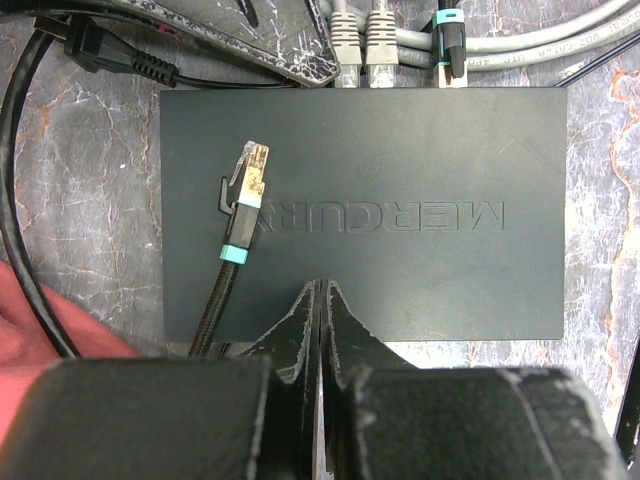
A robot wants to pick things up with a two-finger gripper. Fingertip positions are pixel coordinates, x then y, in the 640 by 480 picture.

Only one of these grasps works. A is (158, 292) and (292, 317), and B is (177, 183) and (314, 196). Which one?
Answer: A

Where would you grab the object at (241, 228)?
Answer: [[199, 239], [283, 251]]

